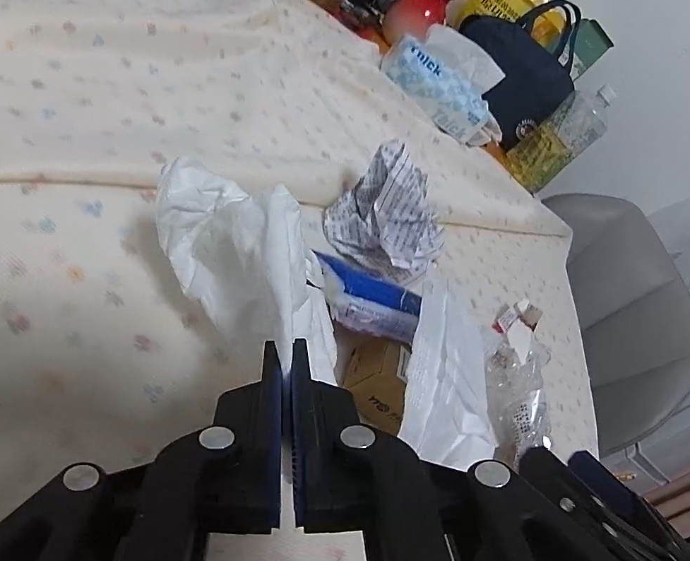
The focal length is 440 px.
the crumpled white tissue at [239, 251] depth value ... 130 millimetres.
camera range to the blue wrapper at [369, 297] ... 180 millimetres.
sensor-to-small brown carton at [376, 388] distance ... 185 millimetres.
